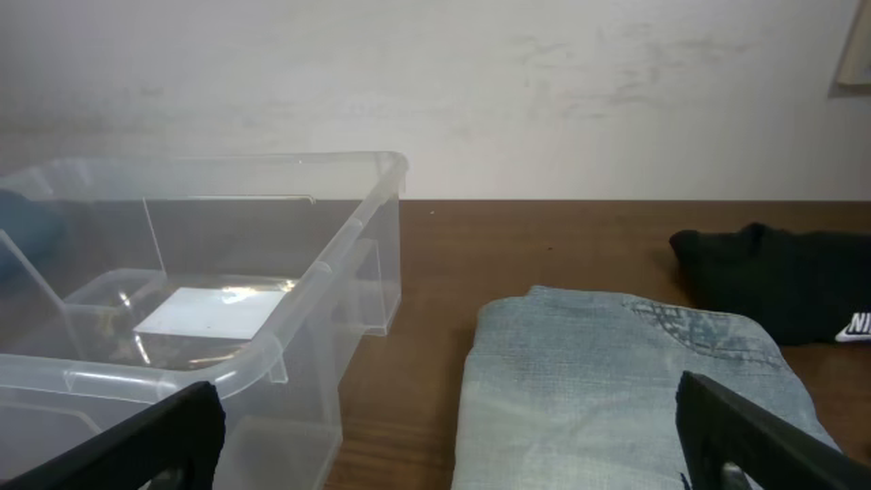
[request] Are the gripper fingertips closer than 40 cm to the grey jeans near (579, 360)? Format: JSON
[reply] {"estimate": true}
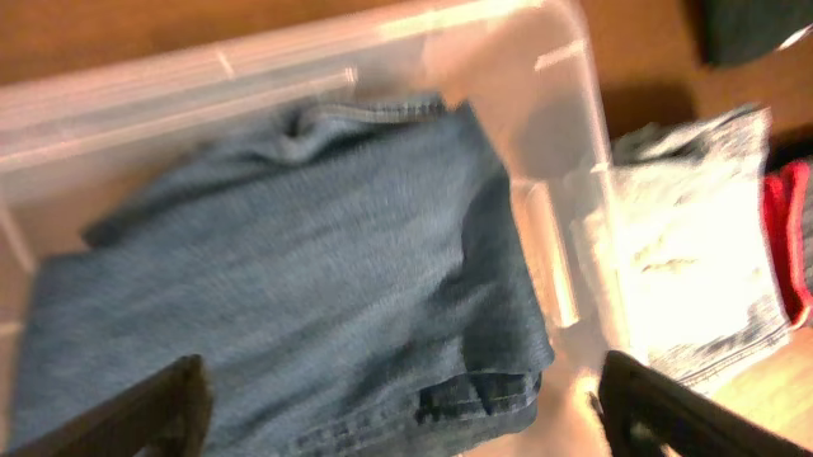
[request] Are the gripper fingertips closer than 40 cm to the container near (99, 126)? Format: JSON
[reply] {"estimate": true}
